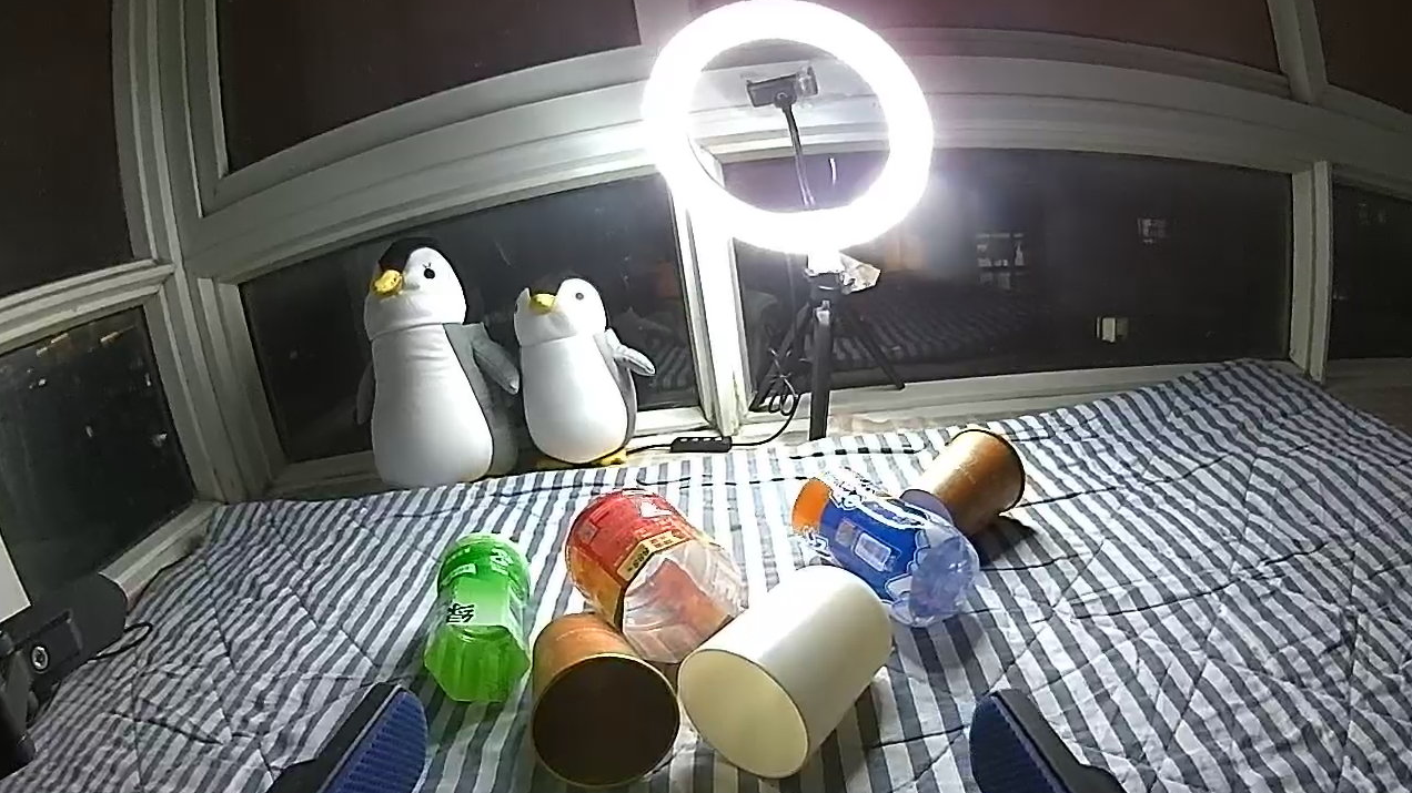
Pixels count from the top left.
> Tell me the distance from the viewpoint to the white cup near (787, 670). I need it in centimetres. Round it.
30 centimetres.
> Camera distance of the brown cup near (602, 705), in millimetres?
339 millimetres.
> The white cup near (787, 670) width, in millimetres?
71 millimetres.
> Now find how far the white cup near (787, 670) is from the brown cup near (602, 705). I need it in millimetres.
102 millimetres.
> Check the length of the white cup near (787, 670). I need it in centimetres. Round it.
12 centimetres.
